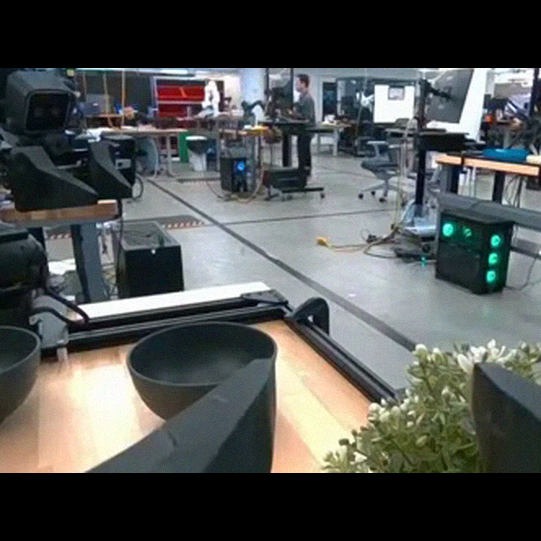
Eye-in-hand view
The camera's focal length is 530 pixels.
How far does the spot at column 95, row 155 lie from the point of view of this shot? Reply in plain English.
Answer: The spot at column 95, row 155 lies at roughly 0.55 meters from the camera.
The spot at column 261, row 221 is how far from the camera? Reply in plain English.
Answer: From where the picture was taken, the spot at column 261, row 221 is about 5.35 meters away.
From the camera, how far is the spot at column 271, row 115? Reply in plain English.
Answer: The distance between the lens and the spot at column 271, row 115 is 5.83 meters.
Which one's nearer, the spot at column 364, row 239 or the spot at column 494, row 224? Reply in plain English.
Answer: Looking at the spot at column 364, row 239 and the spot at column 494, row 224, what sits nearer the lens is the spot at column 494, row 224.
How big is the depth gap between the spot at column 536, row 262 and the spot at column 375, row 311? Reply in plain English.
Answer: The extra depth of the spot at column 536, row 262 over the spot at column 375, row 311 is 0.87 meters.
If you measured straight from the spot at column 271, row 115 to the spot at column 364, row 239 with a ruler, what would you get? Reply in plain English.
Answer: Straight-line distance, the spot at column 271, row 115 to the spot at column 364, row 239: 1.95 meters.
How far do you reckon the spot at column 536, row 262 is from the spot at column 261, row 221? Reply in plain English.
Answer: The direct distance between the spot at column 536, row 262 and the spot at column 261, row 221 works out to 2.60 meters.
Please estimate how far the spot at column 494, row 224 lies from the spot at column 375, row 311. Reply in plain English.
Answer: Measured in 3D, the distance from the spot at column 494, row 224 to the spot at column 375, row 311 is 1.00 meters.
